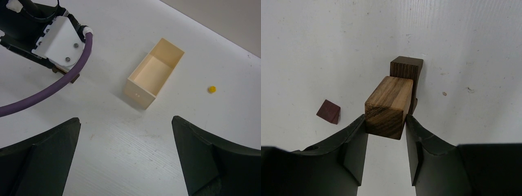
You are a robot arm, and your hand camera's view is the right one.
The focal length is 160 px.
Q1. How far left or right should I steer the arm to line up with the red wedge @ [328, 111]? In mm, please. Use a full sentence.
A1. Seen from the wrist camera, the red wedge @ [328, 111] is offset from the fingertips by 97 mm left.

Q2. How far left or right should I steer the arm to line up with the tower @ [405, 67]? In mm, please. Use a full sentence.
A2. Seen from the wrist camera, the tower @ [405, 67] is offset from the fingertips by 19 mm right.

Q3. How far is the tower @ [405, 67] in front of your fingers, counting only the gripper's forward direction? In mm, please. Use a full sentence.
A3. Counting only the direction the gripper points, the tower @ [405, 67] is ahead of the jaw tips by 44 mm.

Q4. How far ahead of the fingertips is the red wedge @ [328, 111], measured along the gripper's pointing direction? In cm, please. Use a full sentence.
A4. The gripper's remaining advance to be level with the red wedge @ [328, 111] is 6.6 cm.

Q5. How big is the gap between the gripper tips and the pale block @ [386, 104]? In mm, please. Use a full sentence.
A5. The pale block @ [386, 104] sits 33 mm from the gripper's fingertips.

